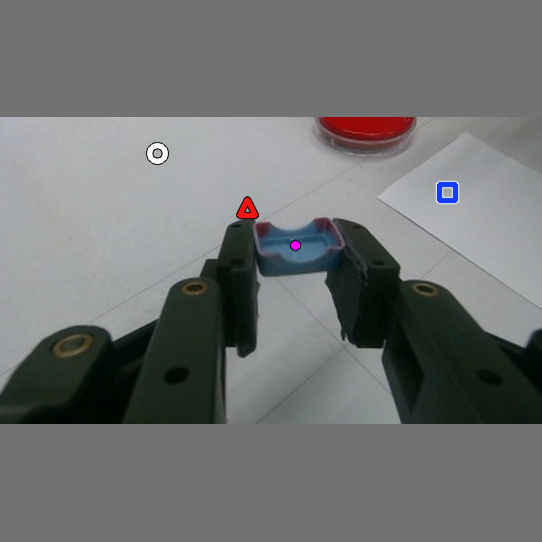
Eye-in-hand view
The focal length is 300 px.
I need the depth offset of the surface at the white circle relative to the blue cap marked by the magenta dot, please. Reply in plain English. From the viewpoint, the surface at the white circle is farther than the blue cap marked by the magenta dot by approximately 0.158 meters.
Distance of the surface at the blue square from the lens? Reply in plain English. Looking through the camera, the surface at the blue square is about 0.202 meters away.
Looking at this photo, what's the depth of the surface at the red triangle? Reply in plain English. From the lens, the surface at the red triangle is about 0.202 meters away.
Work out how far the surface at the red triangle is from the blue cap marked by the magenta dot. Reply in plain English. Between the surface at the red triangle and the blue cap marked by the magenta dot, the distance is 0.126 meters.
